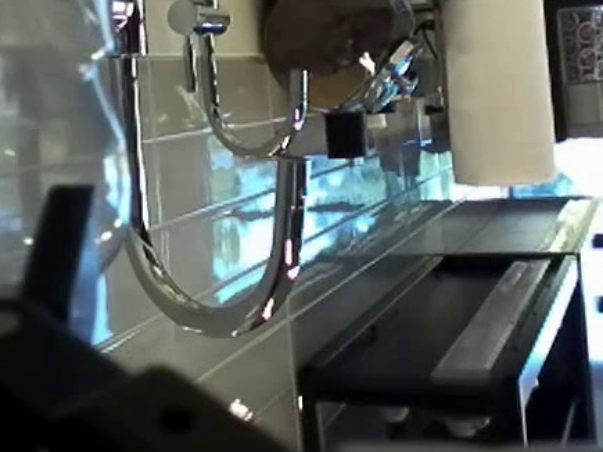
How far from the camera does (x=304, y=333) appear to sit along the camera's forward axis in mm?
1724

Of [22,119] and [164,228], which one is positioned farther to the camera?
[164,228]

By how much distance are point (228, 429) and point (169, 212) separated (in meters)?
1.100

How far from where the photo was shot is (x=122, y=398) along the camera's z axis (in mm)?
95

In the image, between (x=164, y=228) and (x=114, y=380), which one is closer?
(x=114, y=380)

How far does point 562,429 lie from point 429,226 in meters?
0.822

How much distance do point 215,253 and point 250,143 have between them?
17.3cm

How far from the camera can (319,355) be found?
5.667 ft

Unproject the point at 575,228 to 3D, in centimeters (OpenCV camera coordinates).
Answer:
(71.4, -0.2, 281.1)

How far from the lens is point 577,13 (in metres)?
2.149

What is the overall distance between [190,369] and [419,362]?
1.665 ft

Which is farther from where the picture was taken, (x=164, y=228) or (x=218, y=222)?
(x=218, y=222)

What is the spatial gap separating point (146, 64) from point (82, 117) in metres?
0.908

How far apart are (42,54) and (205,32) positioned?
97.8 centimetres

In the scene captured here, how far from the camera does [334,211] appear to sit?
2.143 metres

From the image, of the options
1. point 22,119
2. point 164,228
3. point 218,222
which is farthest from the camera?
point 218,222

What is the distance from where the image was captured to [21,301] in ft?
0.387

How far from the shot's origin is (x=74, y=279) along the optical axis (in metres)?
0.127

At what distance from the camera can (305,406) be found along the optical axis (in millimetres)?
1666

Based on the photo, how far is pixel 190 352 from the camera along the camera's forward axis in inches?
51.07

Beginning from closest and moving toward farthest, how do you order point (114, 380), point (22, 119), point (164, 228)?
point (114, 380) → point (22, 119) → point (164, 228)

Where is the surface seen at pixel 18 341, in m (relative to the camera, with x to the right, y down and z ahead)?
(-0.031, 0.013, 0.110)

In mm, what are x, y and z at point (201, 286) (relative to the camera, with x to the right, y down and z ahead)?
(-126, 74, 1268)
